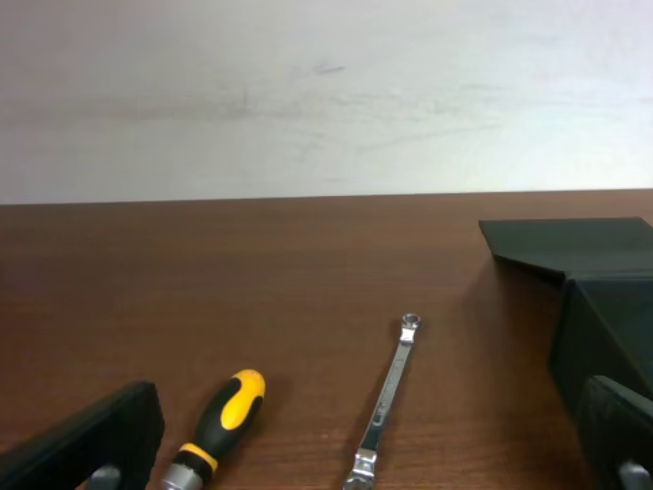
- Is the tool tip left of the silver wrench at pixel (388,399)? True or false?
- true
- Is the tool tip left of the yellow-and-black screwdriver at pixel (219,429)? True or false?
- false
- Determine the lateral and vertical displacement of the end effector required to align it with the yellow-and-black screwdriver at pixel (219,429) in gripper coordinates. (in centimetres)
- 9.1cm to the left and 14.3cm down
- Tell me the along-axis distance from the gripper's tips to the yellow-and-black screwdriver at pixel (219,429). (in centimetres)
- about 11.7cm
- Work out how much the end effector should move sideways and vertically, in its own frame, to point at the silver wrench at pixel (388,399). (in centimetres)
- 1.1cm to the right and 15.5cm down
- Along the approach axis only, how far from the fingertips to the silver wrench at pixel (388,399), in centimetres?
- about 15.4cm
